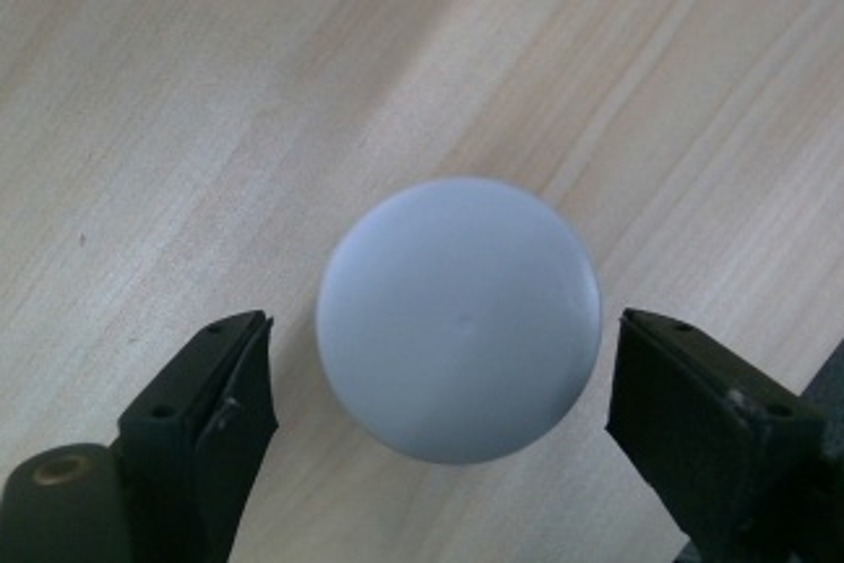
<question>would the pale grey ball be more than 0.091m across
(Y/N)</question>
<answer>N</answer>
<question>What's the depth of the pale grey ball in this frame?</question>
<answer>0.082m</answer>
